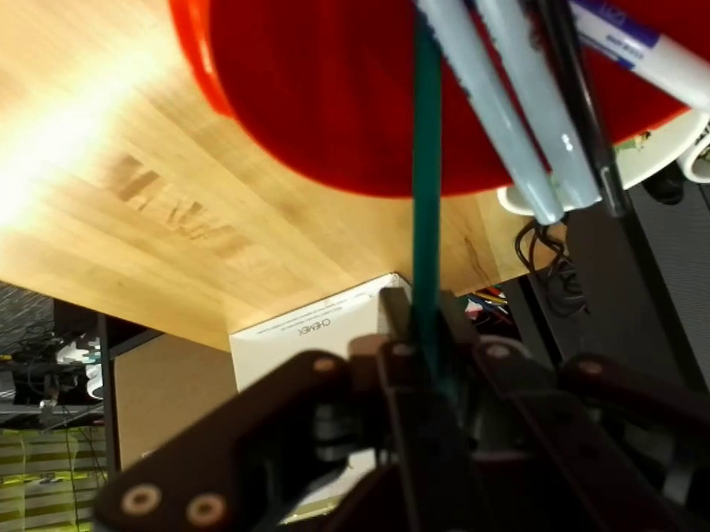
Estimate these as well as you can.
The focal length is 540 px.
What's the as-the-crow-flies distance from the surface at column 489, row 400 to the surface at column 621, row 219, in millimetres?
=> 173
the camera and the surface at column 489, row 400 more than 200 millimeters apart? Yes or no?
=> no
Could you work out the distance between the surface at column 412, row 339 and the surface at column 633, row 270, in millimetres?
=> 160
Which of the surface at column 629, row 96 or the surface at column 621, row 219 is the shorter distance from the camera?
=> surface at column 629, row 96
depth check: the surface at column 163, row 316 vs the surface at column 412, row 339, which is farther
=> surface at column 163, row 316
